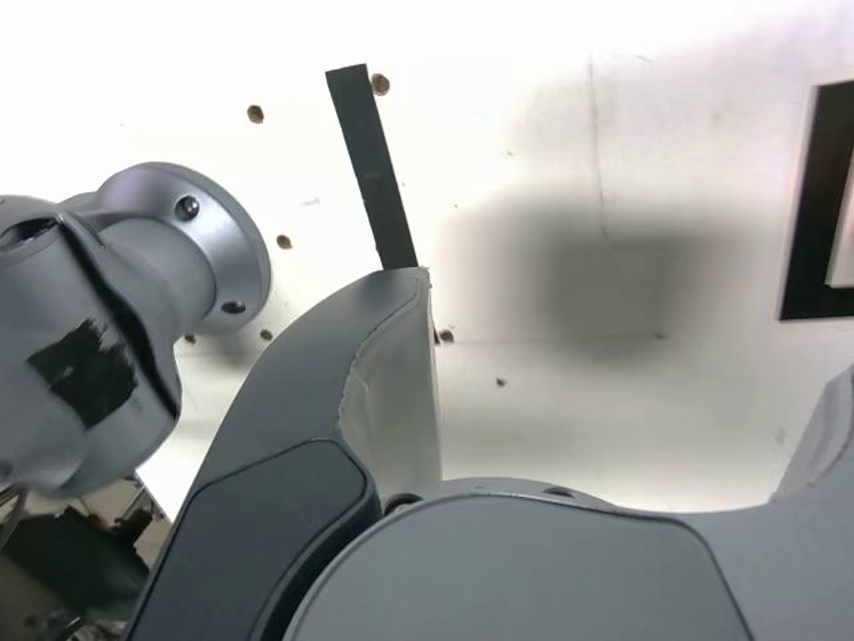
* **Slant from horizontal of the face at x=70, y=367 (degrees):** 73
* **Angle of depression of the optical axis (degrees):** 54
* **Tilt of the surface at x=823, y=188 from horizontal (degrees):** 1
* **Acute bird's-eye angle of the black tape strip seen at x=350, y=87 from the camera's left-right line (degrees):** 77
